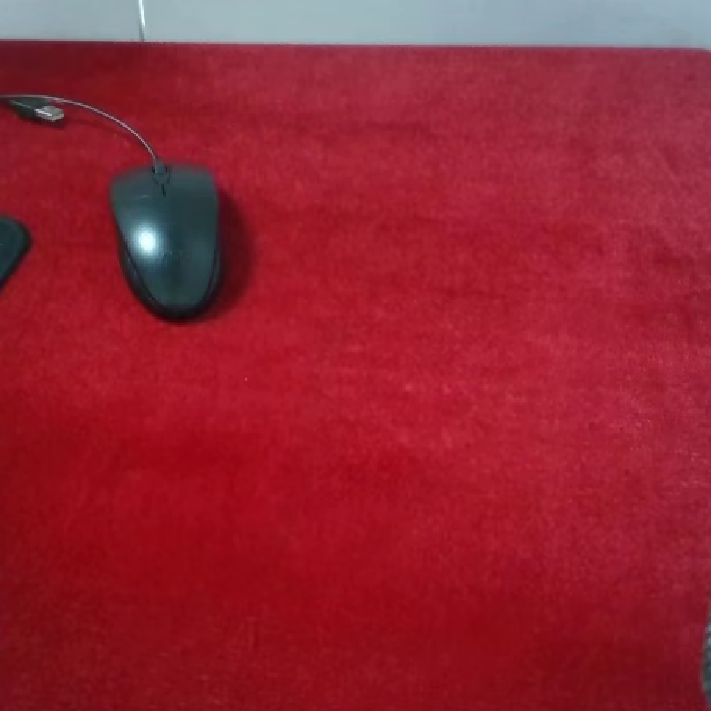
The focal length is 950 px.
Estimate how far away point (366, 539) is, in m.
0.405
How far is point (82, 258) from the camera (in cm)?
51.1
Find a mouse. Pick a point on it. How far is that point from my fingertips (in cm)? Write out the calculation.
Where the fingertips would meet: at (337, 612), depth ≈ 12.0 cm
Mouse: at (166, 203), depth ≈ 48.5 cm
Forward = object depth - fingertip depth = 48.5 - 12.0 = 36.5 cm
Right of the fingertips ≈ -7.9 cm
Down from the fingertips ≈ -11.7 cm
Straight-line distance = √(forward² + right² + down²) = √(36.5² + (-7.9)² + (-11.7)²) = 39.1 cm
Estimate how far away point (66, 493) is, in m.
0.417
